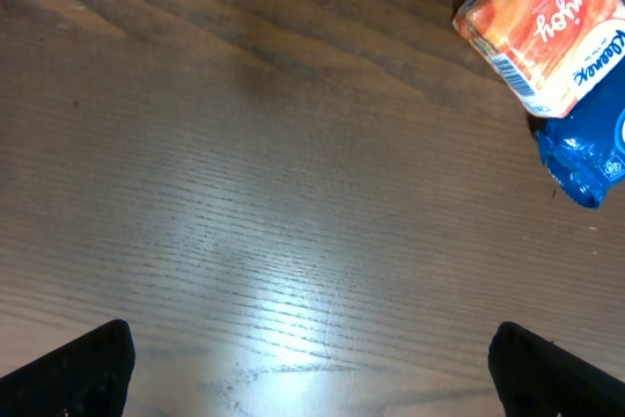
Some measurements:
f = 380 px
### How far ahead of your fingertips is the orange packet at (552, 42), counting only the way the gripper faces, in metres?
~0.122 m

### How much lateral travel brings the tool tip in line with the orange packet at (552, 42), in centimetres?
right: 11.5 cm

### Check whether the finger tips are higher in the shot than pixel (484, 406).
yes

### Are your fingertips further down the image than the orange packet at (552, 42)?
yes

